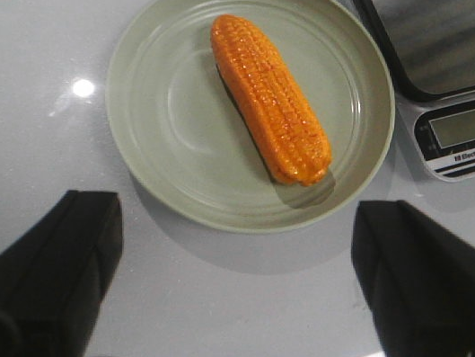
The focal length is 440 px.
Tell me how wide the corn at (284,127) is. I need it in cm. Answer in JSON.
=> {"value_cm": 4.1}
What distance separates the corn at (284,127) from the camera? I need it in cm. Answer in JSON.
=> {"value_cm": 27.7}
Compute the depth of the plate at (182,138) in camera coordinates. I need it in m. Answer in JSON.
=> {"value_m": 0.306}
